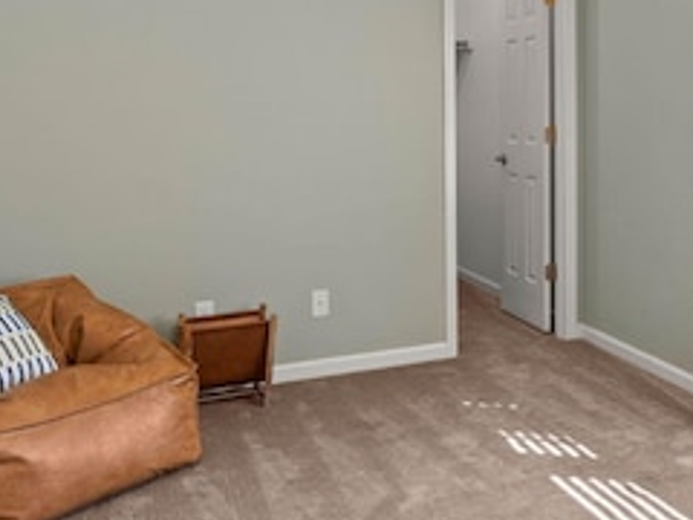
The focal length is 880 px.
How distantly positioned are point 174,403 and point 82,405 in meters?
0.31

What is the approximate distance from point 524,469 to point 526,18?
277 centimetres

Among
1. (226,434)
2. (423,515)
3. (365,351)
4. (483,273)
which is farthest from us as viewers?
(483,273)

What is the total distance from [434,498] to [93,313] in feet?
5.13

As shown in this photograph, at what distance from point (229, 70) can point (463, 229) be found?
9.77ft

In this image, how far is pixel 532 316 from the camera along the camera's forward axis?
17.0ft

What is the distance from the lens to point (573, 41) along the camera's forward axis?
460 cm

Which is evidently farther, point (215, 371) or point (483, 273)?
point (483, 273)

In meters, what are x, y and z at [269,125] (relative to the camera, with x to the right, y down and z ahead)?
(-0.34, -0.65, 4.33)

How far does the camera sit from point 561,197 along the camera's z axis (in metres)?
4.78

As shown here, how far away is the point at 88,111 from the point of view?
414 centimetres

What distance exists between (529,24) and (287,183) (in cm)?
172

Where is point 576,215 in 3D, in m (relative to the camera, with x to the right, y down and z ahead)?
(1.27, -0.24, 4.78)

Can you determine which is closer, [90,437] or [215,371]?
[90,437]

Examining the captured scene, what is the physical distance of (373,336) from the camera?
4.60 meters

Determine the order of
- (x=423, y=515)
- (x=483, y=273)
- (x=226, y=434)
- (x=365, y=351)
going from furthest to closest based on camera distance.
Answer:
(x=483, y=273)
(x=365, y=351)
(x=226, y=434)
(x=423, y=515)

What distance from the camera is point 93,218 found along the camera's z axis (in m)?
4.21

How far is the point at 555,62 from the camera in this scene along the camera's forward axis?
469 centimetres

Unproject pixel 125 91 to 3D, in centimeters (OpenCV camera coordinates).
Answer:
(-94, -77, 416)

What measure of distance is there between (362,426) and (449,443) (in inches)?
16.5

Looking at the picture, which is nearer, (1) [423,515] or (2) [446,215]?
(1) [423,515]

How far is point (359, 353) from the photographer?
4.58m

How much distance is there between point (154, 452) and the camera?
3299 millimetres
